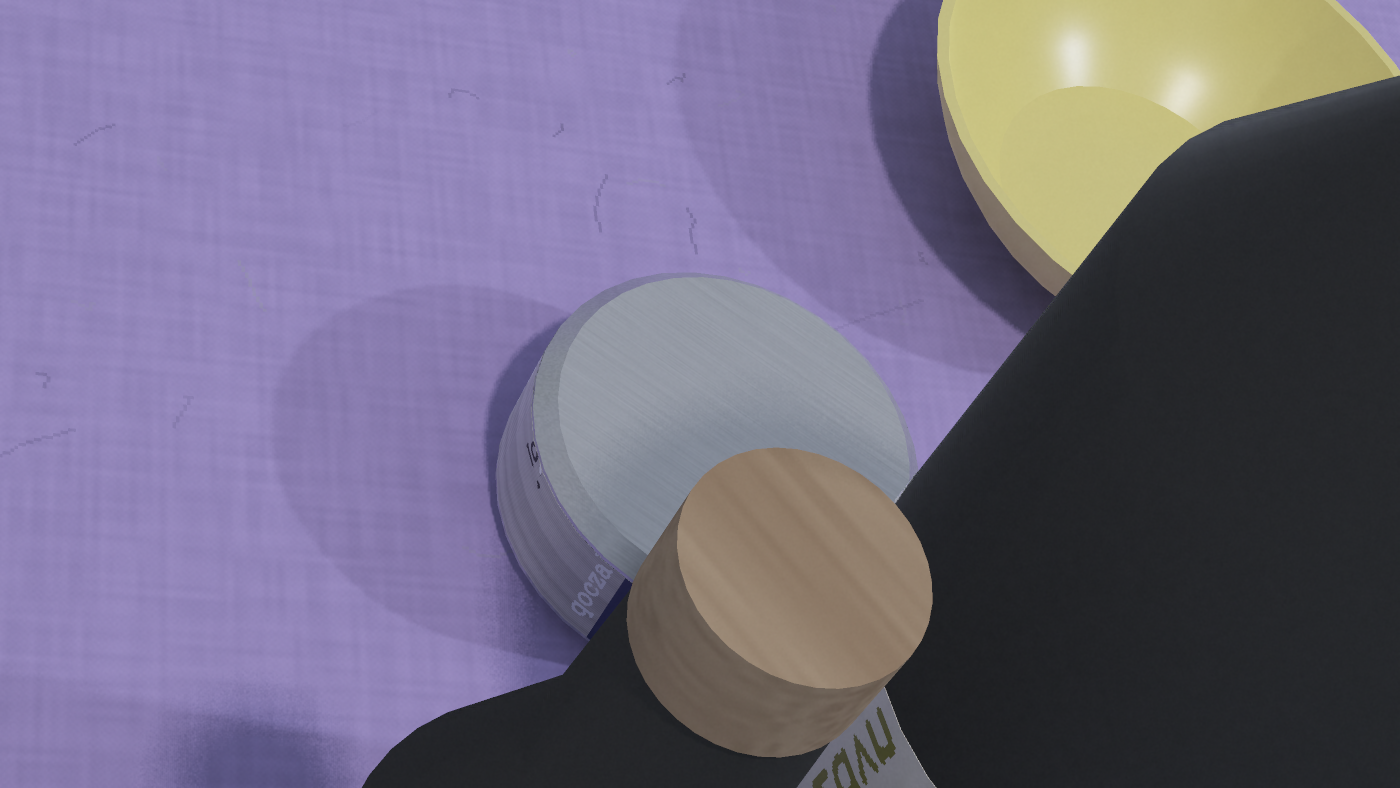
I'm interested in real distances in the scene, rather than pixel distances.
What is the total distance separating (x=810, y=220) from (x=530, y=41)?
0.08 metres

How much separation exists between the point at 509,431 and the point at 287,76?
0.351 feet

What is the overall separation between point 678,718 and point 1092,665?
6.8cm

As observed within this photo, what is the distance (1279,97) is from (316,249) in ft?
0.86

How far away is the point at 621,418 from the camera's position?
54.4 cm

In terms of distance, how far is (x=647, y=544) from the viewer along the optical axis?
0.53 metres

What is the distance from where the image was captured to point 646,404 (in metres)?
0.55

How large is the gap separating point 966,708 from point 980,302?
0.29 metres

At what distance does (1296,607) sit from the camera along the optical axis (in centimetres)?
31.4

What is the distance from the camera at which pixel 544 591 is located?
21.64 inches

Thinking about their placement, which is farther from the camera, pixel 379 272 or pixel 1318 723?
pixel 379 272

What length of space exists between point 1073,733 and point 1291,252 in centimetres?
7.4

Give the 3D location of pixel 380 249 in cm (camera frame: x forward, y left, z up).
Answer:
(59.1, 7.0, 3.2)

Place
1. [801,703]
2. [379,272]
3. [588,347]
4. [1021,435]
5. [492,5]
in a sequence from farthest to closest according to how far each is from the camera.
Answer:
[492,5], [379,272], [588,347], [1021,435], [801,703]

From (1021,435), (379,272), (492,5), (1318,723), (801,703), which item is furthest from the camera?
(492,5)

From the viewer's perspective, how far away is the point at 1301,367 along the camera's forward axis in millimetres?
310

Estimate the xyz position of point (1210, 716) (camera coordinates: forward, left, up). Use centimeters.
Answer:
(33.4, -6.3, -4.0)

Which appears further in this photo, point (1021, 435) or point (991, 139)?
point (991, 139)

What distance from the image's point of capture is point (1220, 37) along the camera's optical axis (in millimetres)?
698

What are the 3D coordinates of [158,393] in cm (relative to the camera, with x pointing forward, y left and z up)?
(55.2, 11.1, 0.0)

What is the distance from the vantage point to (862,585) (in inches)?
11.62

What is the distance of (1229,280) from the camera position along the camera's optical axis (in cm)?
31.9

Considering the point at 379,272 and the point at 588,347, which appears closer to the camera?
the point at 588,347
